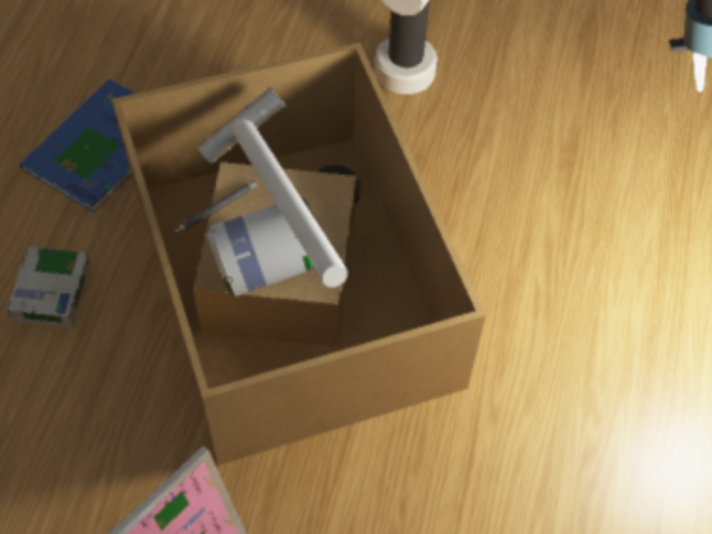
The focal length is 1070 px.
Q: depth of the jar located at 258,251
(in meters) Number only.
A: 1.13
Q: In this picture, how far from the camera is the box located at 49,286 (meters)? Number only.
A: 1.28
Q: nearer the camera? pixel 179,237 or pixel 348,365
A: pixel 348,365
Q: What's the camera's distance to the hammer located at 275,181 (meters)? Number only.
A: 1.15
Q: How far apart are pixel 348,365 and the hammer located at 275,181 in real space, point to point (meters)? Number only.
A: 0.21
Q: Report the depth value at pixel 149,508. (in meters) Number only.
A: 0.95
